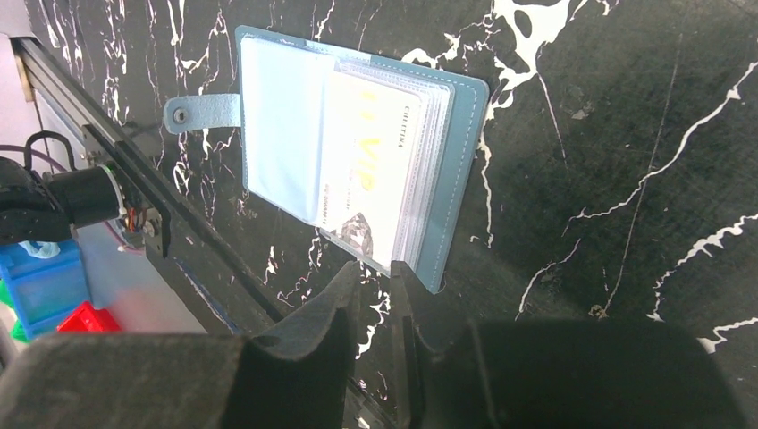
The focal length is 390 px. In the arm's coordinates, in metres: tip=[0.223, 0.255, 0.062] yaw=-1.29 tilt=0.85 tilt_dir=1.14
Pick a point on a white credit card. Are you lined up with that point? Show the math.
White credit card: at (369, 134)
Spot straight below the gripper: (432, 235)
Offset right in the image ≈ -0.031 m
Offset up in the image ≈ 0.043 m
Image right, in the arm's axes = (cos(yaw), sin(yaw)) = (cos(-1.29), sin(-1.29)) = (0.277, -0.961)
Image up, in the arm's axes = (-sin(yaw), cos(yaw)) = (0.961, 0.277)
Move = offset right × image right + offset up × image up = -0.031 × (0.277, -0.961) + 0.043 × (0.961, 0.277) = (0.033, 0.042) m
Target = tip + move = (0.223, 0.255) + (0.033, 0.042) = (0.256, 0.297) m
Distance to move = √(0.033² + 0.042²) = 0.053 m
Lined up (within 0.02 m)? 0.053 ≥ 0.02, so no
